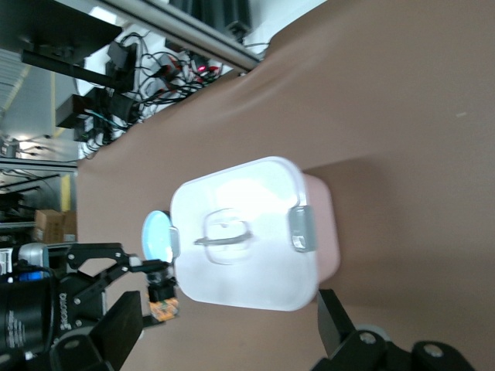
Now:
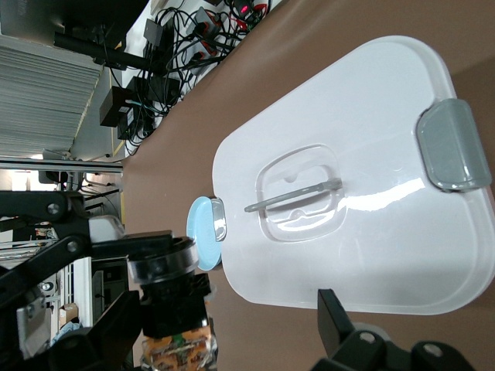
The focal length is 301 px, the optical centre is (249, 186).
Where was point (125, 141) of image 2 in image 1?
[81, 142]
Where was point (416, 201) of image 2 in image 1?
[284, 253]
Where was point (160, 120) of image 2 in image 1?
[119, 134]
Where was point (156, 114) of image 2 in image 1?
[116, 129]
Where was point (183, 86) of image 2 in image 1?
[144, 109]
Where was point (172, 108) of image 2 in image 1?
[132, 126]
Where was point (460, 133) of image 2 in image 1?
[303, 224]
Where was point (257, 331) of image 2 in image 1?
[197, 318]
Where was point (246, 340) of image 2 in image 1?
[188, 325]
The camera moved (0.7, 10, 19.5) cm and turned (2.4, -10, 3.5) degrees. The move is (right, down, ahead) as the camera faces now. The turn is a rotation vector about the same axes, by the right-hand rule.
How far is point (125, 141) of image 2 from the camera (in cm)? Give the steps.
In image 1: (81, 142)
Lens distortion: small
Corrected for the turn = (81, 142) rotated by (-2.4, 10, -3.5) degrees = (143, 166)
Shift in y = 166 - 141 = 25 px
Pixels from centre = 166 - 186 = -20 px
Depth = (focal length · move down - pixels from centre · move ahead) / shift = (301 · 10 - (-20) · 19.5) / 25 = (3010 - (-390)) / 25 = 3400 / 25 = 136.0 cm
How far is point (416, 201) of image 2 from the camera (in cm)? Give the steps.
In image 1: (284, 253)
Lens distortion: small
Corrected for the turn = (284, 253) rotated by (-2.4, 10, -3.5) degrees = (344, 265)
Shift in x = 344 - 416 = -72 px
Pixels from centre = 344 - 249 = 95 px
Depth = (focal length · move right - pixels from centre · move ahead) / shift = (301 · 0.7 - 95 · 19.5) / (-72) = (210.7 - 1852.5) / (-72) = -1641.8 / (-72) = 22.8 cm
